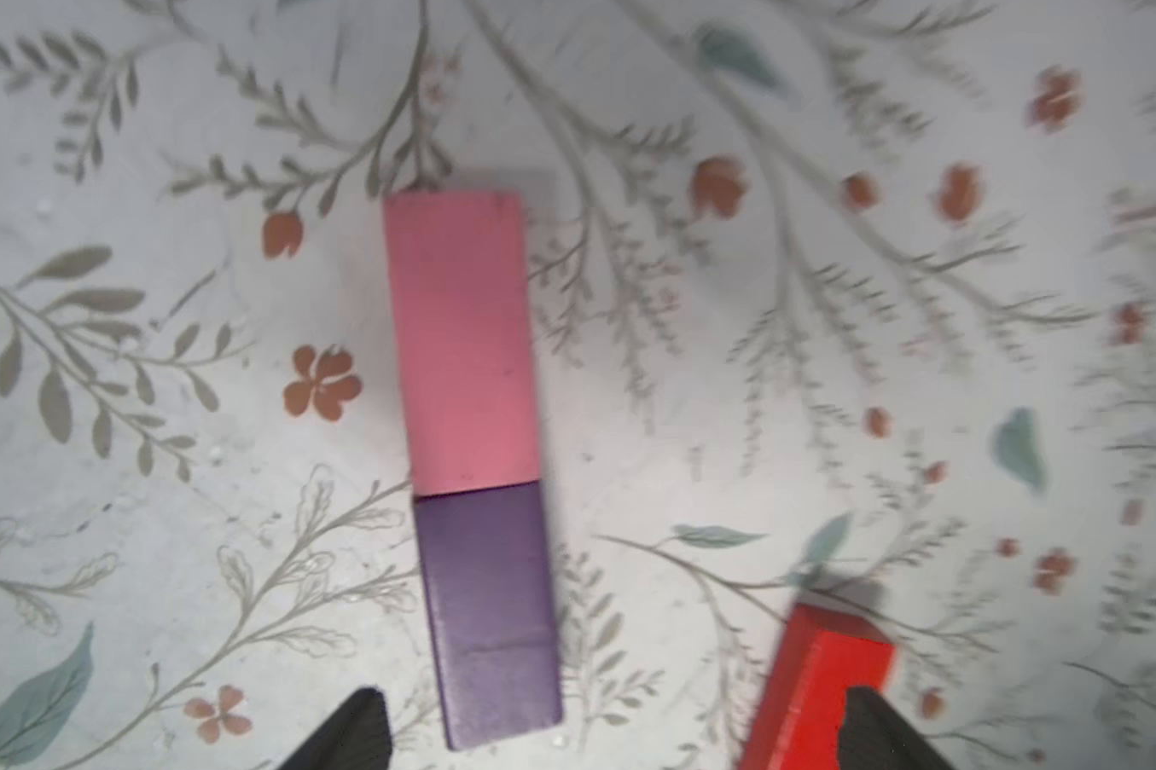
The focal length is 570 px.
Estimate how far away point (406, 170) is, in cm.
12.7
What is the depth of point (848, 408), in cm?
16.5
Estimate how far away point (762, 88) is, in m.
0.144
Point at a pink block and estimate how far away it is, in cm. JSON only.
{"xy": [459, 341], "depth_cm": 12.1}
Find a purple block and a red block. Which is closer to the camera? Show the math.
Purple block: at (490, 614), depth ≈ 13.3 cm
Red block: at (803, 720), depth ≈ 16.1 cm
Comparison: 13.3 < 16.1
Closer: purple block
